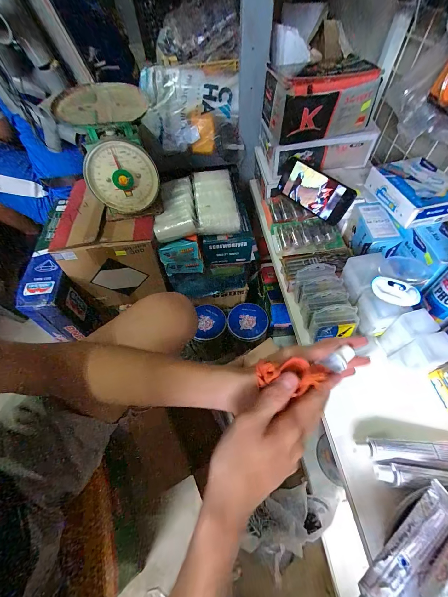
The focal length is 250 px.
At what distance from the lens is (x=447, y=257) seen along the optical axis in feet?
1.280

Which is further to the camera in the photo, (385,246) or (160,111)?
(160,111)

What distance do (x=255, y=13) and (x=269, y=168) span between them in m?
0.295

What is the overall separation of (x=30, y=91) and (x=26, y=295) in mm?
460

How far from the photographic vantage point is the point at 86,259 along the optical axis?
0.538 metres

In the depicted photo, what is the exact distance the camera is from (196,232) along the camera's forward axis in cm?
55.2

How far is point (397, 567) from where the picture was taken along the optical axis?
0.808 ft

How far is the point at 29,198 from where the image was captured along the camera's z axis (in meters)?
0.804

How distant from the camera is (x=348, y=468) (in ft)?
1.116

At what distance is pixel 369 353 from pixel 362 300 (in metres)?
0.088

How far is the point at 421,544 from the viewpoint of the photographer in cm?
25.6

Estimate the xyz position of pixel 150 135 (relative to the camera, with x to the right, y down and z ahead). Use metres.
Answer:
(-0.187, -0.413, 0.630)

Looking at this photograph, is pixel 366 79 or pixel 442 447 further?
pixel 366 79

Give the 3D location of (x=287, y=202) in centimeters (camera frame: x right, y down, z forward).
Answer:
(14.7, -22.1, 57.3)

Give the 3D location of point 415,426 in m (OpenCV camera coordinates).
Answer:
(0.275, 0.184, 0.356)

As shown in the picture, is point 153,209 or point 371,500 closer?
point 371,500

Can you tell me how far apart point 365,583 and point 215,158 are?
81.6cm

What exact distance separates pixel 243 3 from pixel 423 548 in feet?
2.870

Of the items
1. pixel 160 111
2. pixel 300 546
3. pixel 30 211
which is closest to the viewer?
pixel 300 546

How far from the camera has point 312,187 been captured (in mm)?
530

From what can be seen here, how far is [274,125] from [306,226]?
21.4 centimetres

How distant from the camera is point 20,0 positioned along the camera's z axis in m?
0.422

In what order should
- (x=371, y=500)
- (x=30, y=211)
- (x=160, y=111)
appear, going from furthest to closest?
(x=30, y=211)
(x=160, y=111)
(x=371, y=500)
